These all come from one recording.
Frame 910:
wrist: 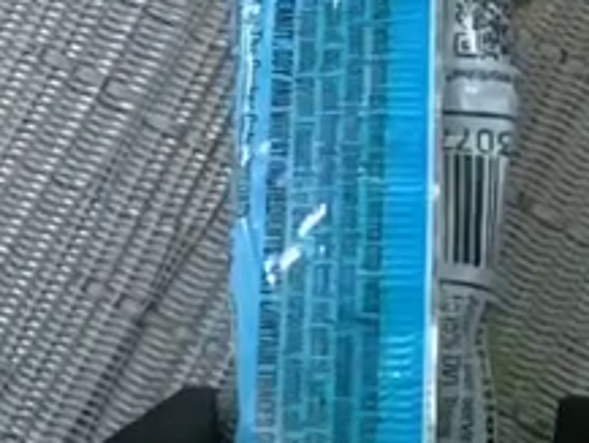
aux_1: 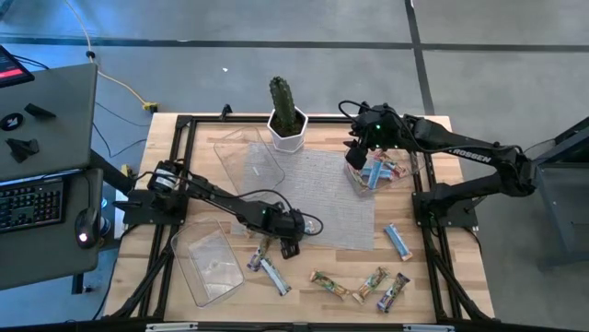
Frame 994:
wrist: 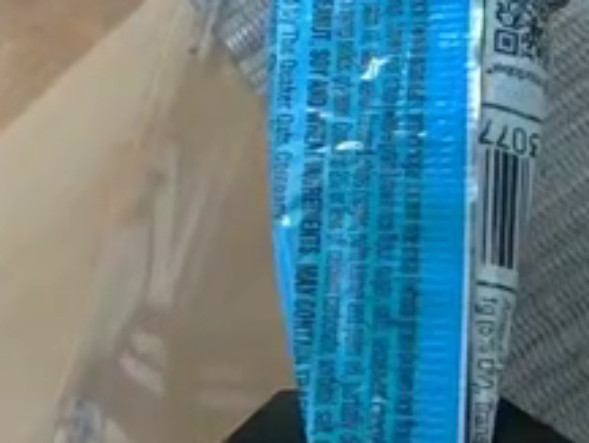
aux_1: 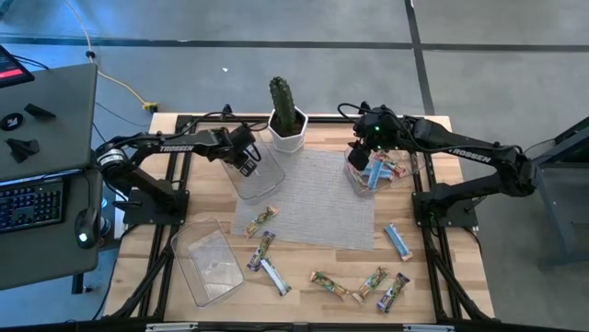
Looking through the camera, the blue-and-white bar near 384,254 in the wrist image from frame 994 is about 3.4 inches away.
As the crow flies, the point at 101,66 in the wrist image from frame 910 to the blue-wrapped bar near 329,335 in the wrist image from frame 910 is 2.0 inches.
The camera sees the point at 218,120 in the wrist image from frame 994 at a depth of 6.3 inches.
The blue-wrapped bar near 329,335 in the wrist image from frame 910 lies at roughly 3.7 inches from the camera.
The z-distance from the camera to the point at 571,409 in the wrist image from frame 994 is 5.7 inches.
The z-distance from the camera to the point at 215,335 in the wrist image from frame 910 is 4.5 inches.
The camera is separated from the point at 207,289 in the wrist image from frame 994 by 6.2 inches.
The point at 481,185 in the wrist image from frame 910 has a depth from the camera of 3.9 inches.
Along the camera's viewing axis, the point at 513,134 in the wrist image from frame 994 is 3.5 inches out.
